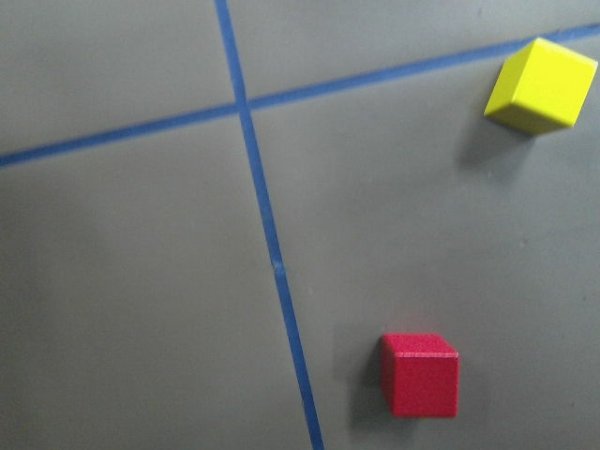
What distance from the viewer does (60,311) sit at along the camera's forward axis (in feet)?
1.19

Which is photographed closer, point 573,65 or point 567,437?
point 573,65

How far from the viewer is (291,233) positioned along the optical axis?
0.36m

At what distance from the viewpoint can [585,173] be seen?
363 millimetres

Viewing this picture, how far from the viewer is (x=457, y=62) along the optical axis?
357mm

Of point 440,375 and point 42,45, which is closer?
point 440,375

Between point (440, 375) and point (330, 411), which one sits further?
point (330, 411)

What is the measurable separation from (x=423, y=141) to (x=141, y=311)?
0.27 m

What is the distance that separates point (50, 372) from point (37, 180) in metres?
0.16

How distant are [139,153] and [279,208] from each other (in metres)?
0.12

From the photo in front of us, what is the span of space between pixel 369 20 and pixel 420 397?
0.975 ft

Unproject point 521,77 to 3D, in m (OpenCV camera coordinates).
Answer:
(0.159, -0.108, 0.312)

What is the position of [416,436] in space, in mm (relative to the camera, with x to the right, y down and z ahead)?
(100, 179, 373)

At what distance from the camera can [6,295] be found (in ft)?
1.19

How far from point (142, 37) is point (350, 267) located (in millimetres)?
253

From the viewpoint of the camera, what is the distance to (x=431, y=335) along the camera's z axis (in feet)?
1.19

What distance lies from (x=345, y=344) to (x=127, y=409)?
193 mm

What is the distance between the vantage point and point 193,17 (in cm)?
35.3

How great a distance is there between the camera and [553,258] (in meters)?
0.37

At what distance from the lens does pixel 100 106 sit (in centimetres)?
35.6

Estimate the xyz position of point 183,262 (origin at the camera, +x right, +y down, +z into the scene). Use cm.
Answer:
(-9.8, 3.0, 36.3)
